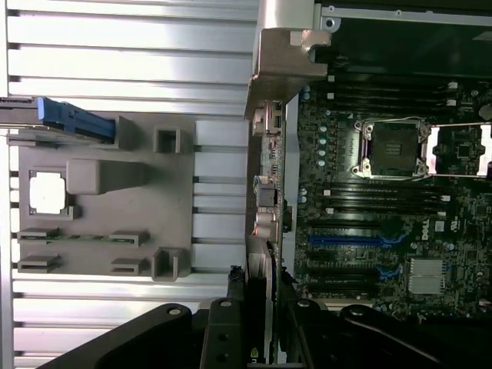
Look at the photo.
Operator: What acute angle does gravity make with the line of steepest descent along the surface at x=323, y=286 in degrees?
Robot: 85
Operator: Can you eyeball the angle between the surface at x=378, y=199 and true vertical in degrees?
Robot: 89
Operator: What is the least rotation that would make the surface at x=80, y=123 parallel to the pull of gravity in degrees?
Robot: 2
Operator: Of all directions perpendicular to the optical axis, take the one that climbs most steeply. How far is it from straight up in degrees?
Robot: 87
